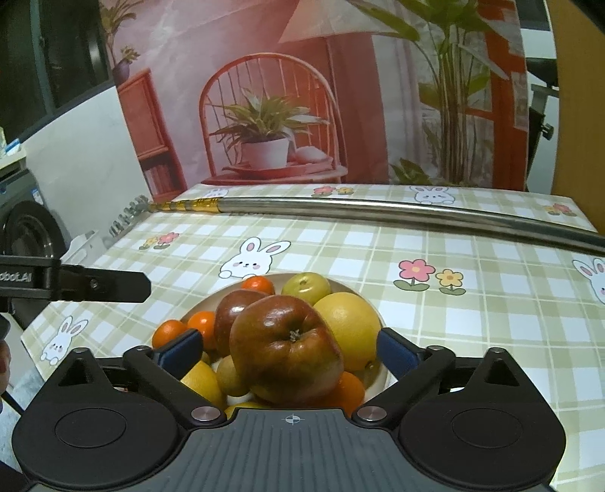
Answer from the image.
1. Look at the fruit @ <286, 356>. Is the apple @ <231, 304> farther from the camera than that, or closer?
Farther.
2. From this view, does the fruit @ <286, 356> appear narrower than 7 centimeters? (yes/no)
Yes.
